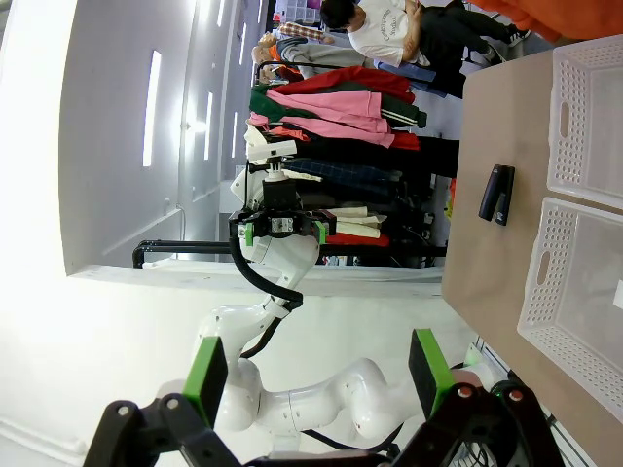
Checking pixel column 456, row 228 against pixel column 96, row 46, the farther from the camera turns out to be pixel column 96, row 46.
The camera sees pixel column 145, row 306 at a depth of 1.79 m.
The range from the camera to pixel column 55, row 137 is 1.52 m.
